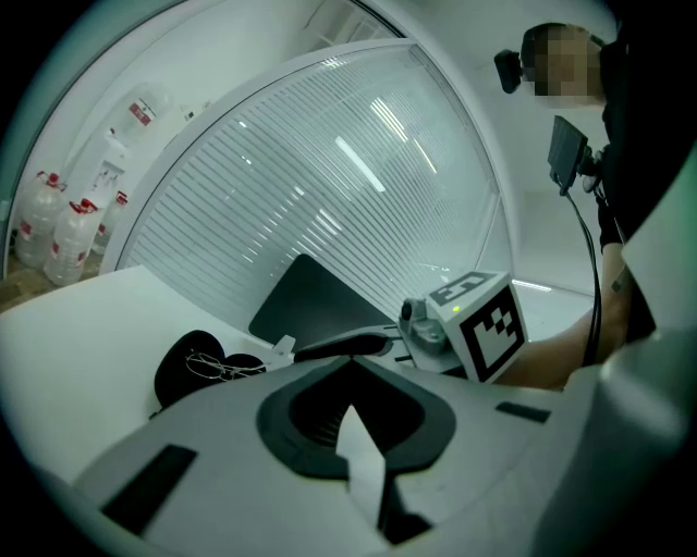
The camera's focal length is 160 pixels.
How much more distant than the spot at pixel (407, 317) is the spot at pixel (248, 139) in centimetres? A rough figure will do. Write numbers in words.
Answer:
fourteen centimetres
What's the additional depth of the spot at pixel (443, 176) compared with the spot at pixel (234, 178) in centimetres? A rough figure will do. Write numbers in words.
Answer:
thirty-three centimetres
Find the distance between the spot at pixel (230, 165) and the camera. Give it in centimetres. A rough figure will do. Write numbers in words.
Answer:
twenty-eight centimetres
What distance separates the spot at pixel (359, 273) from the camera in centimetres? A rough figure will do. Write numbers in words.
Answer:
fifty centimetres
Determine the distance from the spot at pixel (230, 165) to the spot at pixel (443, 176). Give it in centimetres. A rough figure will do. Write numbers in words.
Answer:
eighty-two centimetres
